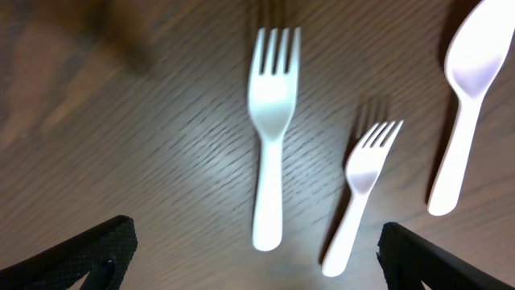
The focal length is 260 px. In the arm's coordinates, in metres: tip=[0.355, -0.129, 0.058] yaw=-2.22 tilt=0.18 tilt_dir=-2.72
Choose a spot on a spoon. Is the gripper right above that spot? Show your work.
Spoon: pixel (479, 44)
Where the gripper would land: (236, 144)
Error right in the picture ≈ 0.125 m
Error up in the picture ≈ 0.056 m
Picture right, in the arm's axes = (cos(yaw), sin(yaw)) = (cos(-2.22), sin(-2.22)) = (-0.605, -0.797)
Picture up, in the arm's axes = (-sin(yaw), cos(yaw)) = (0.797, -0.605)
Move = error right × picture right + error up × picture up = 0.125 × (-0.605, -0.797) + 0.056 × (0.797, -0.605) = (-0.031, -0.134) m
Goal = tip + move = (0.355, -0.129) + (-0.031, -0.134) = (0.324, -0.263) m
Length of the move = √((-0.031)² + (-0.134)²) = 0.138 m
Lined up (within 0.02 m)? 0.138 ≥ 0.02, so no
